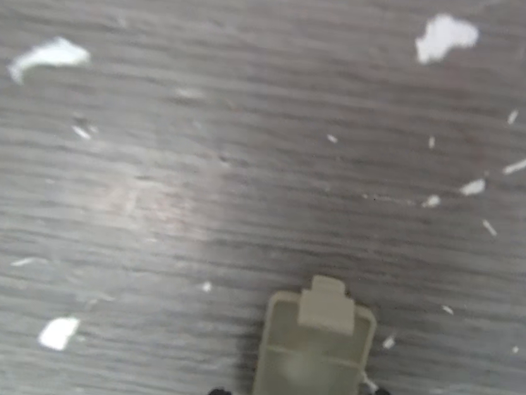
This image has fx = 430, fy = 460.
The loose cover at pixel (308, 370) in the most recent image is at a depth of 0.098 metres.
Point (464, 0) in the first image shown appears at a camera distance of 0.071 metres.
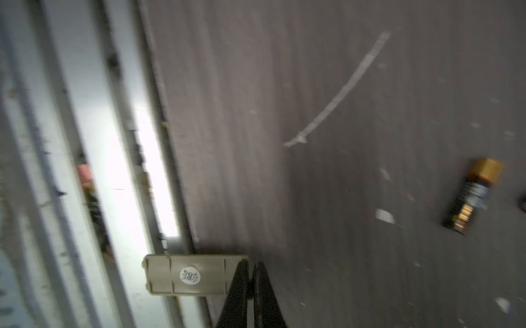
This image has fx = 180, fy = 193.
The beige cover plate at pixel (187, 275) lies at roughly 0.099 metres from the camera.
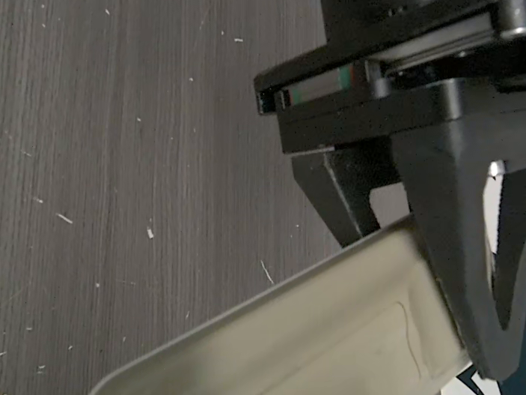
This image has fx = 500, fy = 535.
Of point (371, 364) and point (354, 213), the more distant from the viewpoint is point (354, 213).
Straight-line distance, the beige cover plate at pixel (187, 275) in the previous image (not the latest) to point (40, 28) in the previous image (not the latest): 0.141 metres.
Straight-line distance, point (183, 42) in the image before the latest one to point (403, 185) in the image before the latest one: 0.146 metres.
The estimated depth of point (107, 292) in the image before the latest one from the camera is 0.109 metres.
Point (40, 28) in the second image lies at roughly 0.093 metres from the camera.
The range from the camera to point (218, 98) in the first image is 0.083 metres.
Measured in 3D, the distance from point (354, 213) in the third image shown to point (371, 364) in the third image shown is 0.047 metres.
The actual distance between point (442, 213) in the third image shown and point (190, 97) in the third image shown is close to 0.293 metres.
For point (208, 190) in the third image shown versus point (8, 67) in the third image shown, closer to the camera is point (8, 67) in the third image shown.
